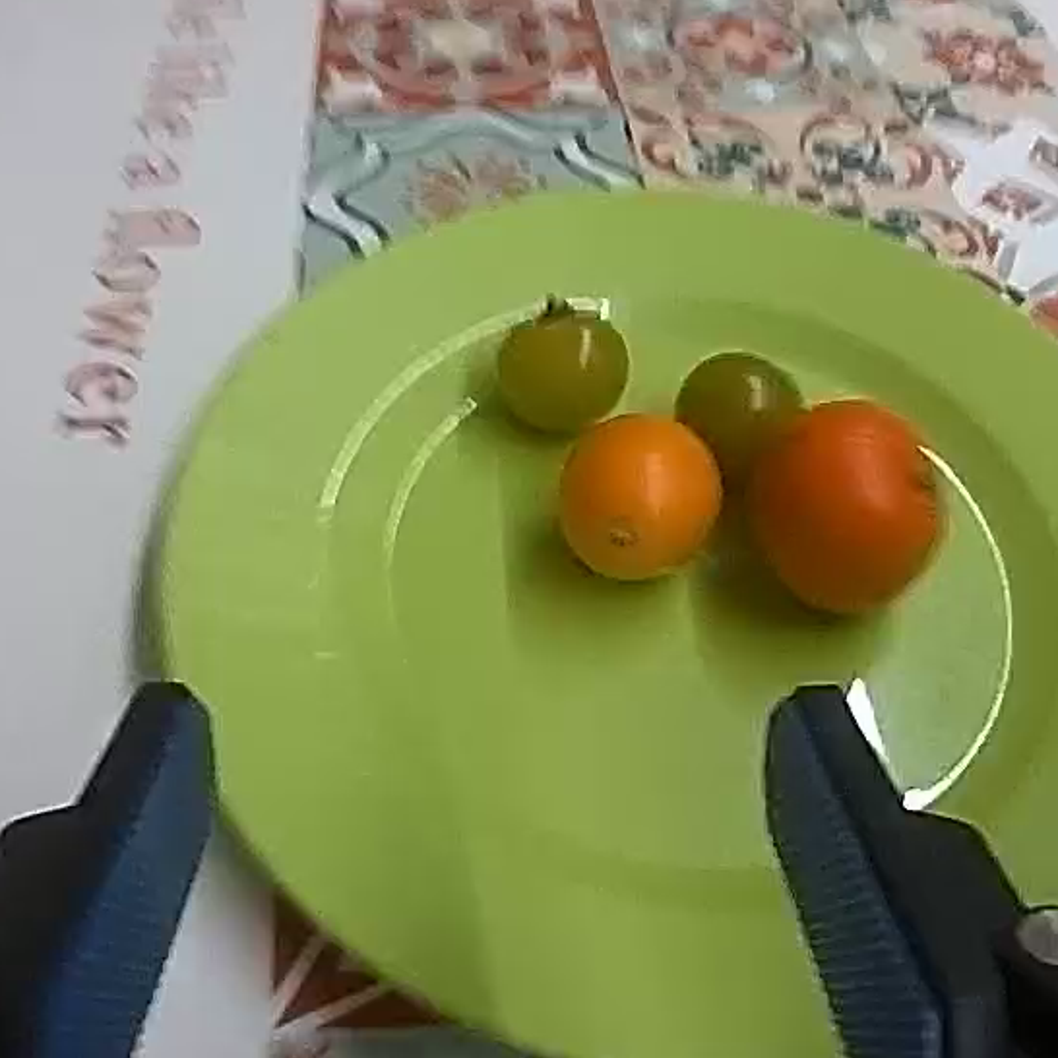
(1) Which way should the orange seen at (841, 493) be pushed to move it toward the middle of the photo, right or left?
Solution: Left
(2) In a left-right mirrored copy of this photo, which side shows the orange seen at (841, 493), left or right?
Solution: Left
